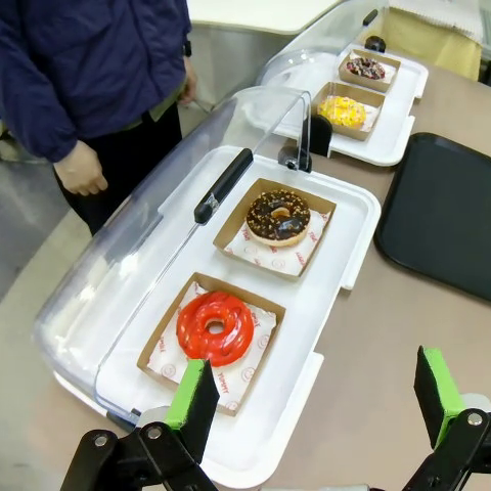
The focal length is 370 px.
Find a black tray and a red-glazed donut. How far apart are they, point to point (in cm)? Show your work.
Black tray: pixel (453, 222), depth ≈ 57.6 cm
Red-glazed donut: pixel (226, 347), depth ≈ 42.1 cm
Difference across the image ≈ 38.5 cm
Depth difference = 57.6 − 42.1 = 15.5 cm
Distance = √(difference across the image² + depth difference²) = √(38.5² + 15.5²) = 41.5 cm
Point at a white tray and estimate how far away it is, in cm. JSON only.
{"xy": [383, 148], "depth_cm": 66.7}
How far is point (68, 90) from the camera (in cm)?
54.1
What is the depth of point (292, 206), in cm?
54.1
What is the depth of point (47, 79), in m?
0.49
